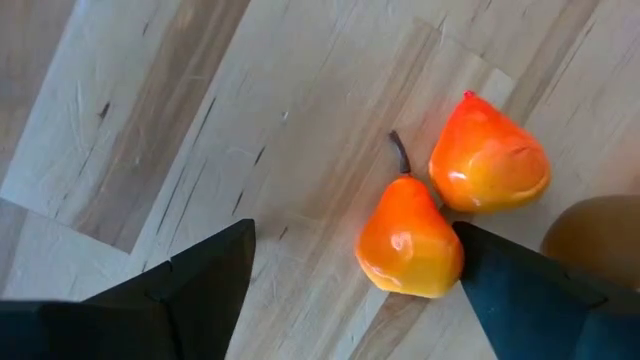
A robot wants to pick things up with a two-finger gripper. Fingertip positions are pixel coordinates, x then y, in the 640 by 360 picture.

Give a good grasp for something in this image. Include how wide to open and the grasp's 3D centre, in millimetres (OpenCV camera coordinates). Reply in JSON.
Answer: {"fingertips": [[375, 135], [486, 244]], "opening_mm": 54, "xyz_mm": [36, 3, 105]}

